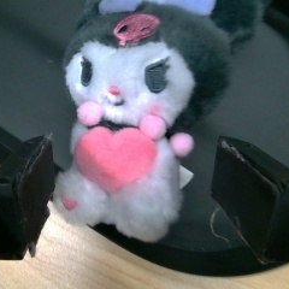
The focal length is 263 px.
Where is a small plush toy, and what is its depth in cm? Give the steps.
Pixel: (128, 120)
Edge pixels: (65, 71), (194, 124)
Size in pixels = √((194 − 65)² + (124 − 71)²) = 139 px
Actual size ≈ 6.0 cm
Distance = focal length × actual size ÷ size in pixels = 263 × 6.0 ÷ 139 = 11.4 cm
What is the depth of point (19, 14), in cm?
15.8
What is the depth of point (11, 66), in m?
0.157
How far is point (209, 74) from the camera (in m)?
0.099
